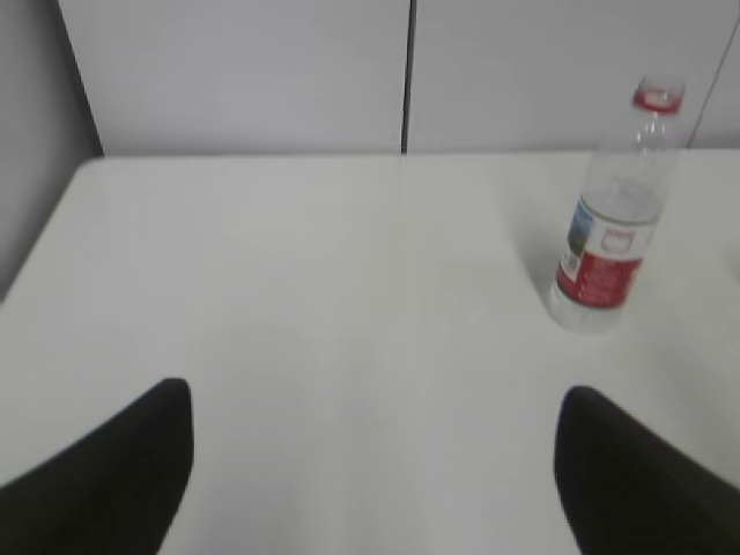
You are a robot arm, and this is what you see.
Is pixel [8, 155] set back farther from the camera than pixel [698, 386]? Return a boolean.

true

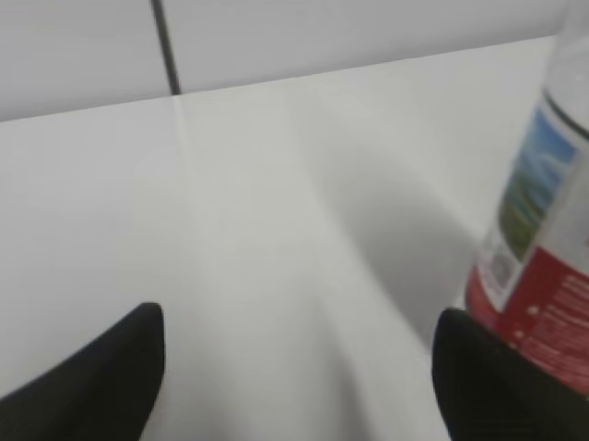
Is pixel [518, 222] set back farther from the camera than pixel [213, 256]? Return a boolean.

false

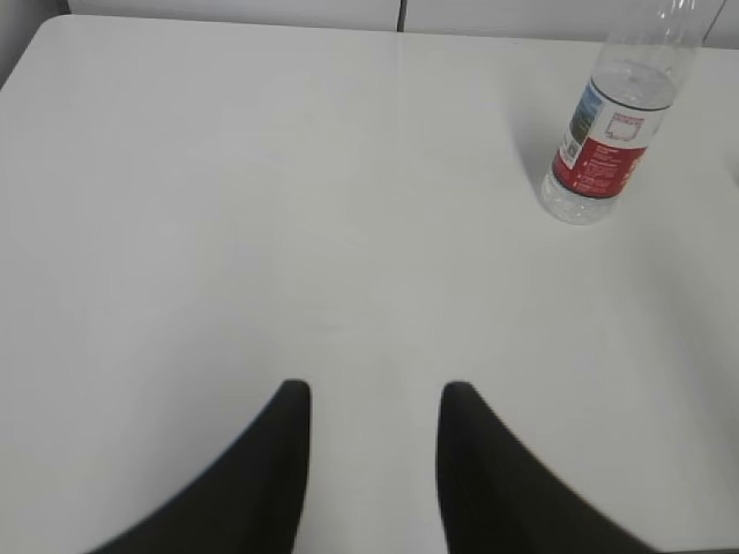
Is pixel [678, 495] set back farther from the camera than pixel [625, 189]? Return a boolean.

false

